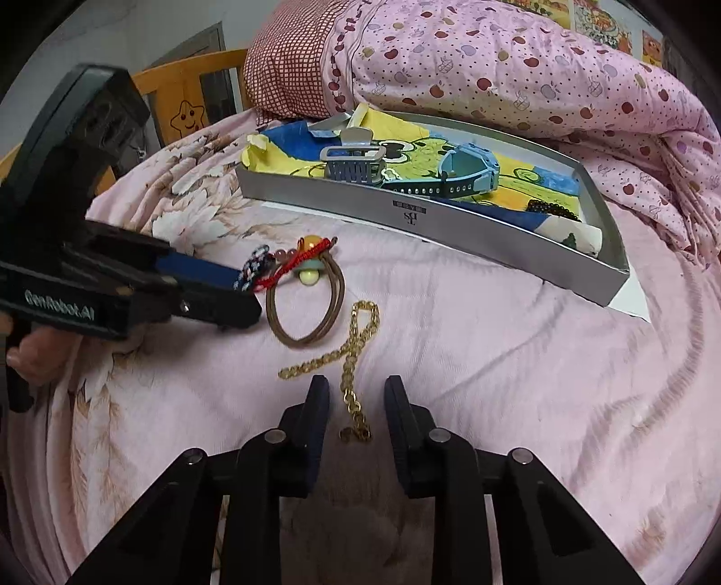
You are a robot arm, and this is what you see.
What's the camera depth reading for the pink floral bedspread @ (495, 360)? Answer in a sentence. The estimated depth of the pink floral bedspread @ (495, 360) from the camera is 12.3 centimetres.
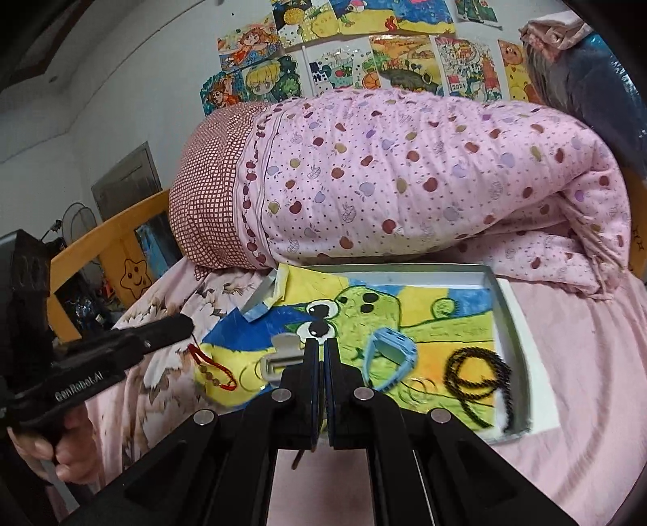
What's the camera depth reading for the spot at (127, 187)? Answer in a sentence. The estimated depth of the spot at (127, 187) from the camera is 122.0 centimetres.
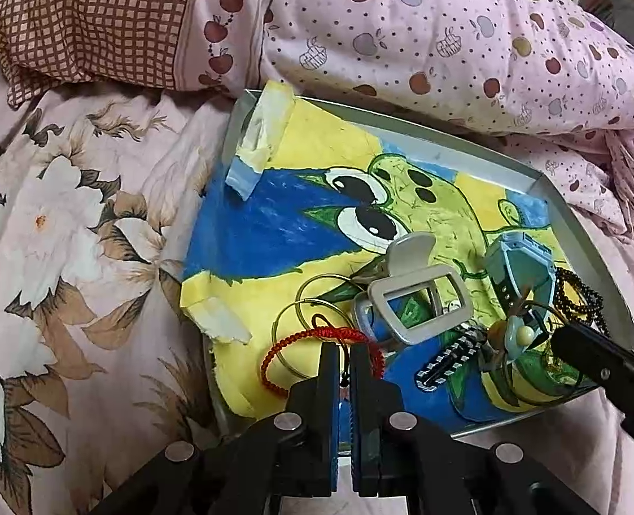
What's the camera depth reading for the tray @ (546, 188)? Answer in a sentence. The estimated depth of the tray @ (546, 188) from the camera is 33.5 centimetres.
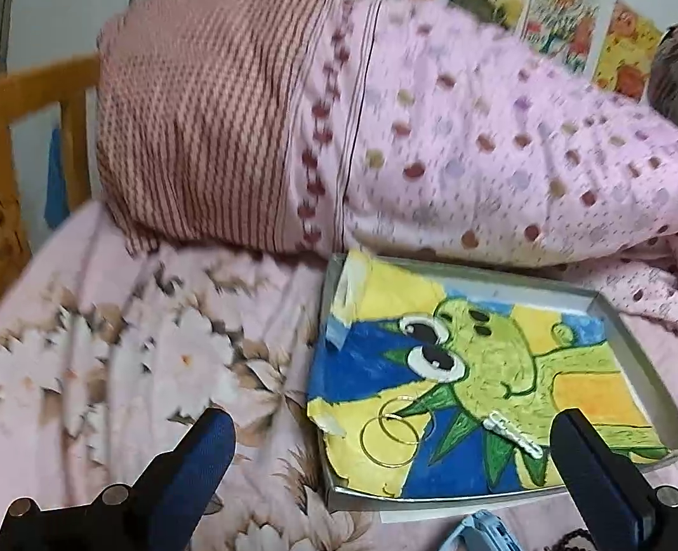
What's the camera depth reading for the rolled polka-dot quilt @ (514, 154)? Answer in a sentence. The estimated depth of the rolled polka-dot quilt @ (514, 154) from the camera is 34.8 centimetres.
